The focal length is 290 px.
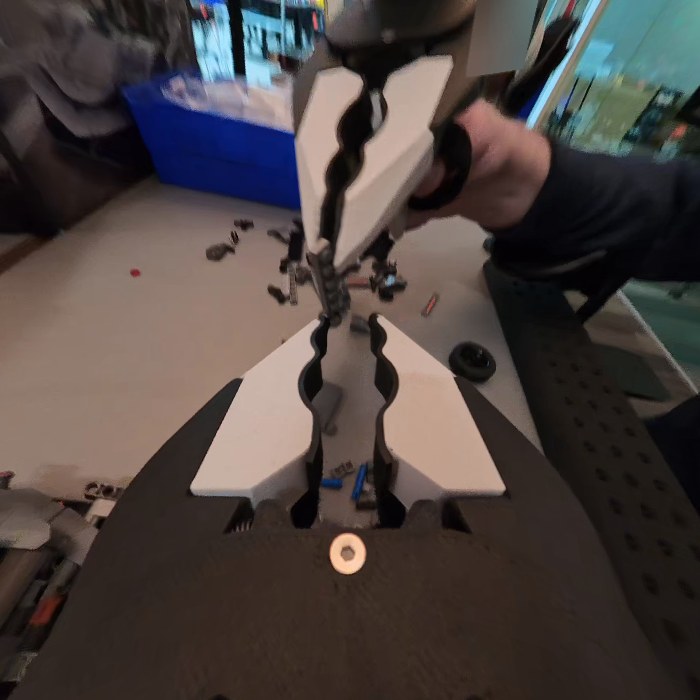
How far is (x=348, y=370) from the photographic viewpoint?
26.6 centimetres

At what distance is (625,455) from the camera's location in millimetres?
236

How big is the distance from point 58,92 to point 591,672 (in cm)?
48.5

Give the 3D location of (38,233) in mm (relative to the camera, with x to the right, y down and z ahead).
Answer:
(-324, -121, 306)

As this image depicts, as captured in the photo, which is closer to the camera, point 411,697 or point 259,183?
point 411,697

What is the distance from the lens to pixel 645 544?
0.194 m

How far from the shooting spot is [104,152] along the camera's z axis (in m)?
0.342

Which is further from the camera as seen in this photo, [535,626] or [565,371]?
[565,371]

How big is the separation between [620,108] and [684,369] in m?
3.383

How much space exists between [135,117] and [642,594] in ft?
2.053

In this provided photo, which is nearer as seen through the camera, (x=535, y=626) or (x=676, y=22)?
(x=535, y=626)

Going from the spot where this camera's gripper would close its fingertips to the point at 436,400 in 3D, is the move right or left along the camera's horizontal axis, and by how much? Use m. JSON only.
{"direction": "right", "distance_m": 0.025}

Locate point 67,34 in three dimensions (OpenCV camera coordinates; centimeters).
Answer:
(-26.5, -29.5, 27.5)

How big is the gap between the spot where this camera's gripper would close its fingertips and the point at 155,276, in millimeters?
253

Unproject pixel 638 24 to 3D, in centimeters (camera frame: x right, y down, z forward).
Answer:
(279.5, -315.1, 284.4)

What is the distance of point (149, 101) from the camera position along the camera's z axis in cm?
34.9

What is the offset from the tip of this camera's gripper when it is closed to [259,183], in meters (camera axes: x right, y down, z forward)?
(-0.126, -0.215, 0.255)

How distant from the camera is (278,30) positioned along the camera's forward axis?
3.881 metres

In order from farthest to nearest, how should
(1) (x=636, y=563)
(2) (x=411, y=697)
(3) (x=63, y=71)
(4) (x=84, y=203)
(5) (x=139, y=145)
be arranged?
(5) (x=139, y=145) → (4) (x=84, y=203) → (3) (x=63, y=71) → (1) (x=636, y=563) → (2) (x=411, y=697)

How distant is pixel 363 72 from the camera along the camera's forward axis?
0.145 metres

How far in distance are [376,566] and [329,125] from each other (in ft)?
0.508

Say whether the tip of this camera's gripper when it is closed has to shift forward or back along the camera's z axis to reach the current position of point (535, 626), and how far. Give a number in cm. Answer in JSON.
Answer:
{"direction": "back", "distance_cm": 11.0}

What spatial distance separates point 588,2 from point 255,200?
15.146 ft

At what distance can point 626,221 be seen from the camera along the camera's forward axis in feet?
0.911

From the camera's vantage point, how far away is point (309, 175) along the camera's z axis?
0.120 m

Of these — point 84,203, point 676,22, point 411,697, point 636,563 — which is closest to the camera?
point 411,697

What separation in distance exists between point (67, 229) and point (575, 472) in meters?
0.536
